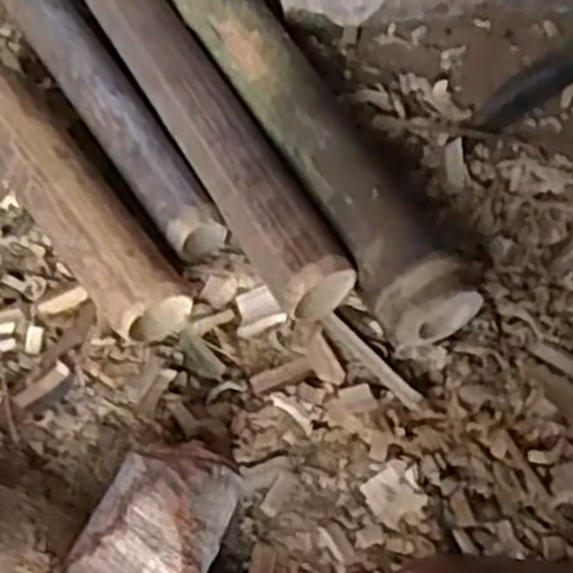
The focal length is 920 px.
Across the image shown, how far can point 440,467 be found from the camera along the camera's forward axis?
59.1 centimetres

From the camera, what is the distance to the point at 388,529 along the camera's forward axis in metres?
0.572

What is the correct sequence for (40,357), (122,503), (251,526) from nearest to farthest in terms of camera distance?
(122,503) < (251,526) < (40,357)

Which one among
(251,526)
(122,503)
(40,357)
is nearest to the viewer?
(122,503)

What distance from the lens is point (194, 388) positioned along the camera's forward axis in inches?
24.52

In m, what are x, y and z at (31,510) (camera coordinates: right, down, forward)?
(-0.163, 0.144, 0.579)

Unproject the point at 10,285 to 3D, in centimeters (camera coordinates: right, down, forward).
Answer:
(-20.0, 0.0, 66.7)

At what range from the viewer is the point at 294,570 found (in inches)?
21.98

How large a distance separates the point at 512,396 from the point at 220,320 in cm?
20.9

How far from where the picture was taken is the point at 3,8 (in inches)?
31.75

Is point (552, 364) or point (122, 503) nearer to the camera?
point (122, 503)

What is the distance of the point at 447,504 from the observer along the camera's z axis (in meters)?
0.576

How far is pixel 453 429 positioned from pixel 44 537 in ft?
0.898

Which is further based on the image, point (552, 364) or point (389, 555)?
point (552, 364)

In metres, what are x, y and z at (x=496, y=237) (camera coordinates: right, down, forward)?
(0.153, -0.035, 0.672)

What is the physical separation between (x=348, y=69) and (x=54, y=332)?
12.78 inches

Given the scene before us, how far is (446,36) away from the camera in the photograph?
799 millimetres

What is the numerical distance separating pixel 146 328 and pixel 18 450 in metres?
0.117

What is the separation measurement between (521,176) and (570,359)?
0.530ft

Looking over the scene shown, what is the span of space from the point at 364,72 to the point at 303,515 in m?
0.376

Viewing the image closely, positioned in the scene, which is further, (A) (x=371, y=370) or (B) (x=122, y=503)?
(A) (x=371, y=370)

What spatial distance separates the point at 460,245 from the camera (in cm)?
66.7

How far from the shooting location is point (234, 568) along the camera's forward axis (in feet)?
1.829
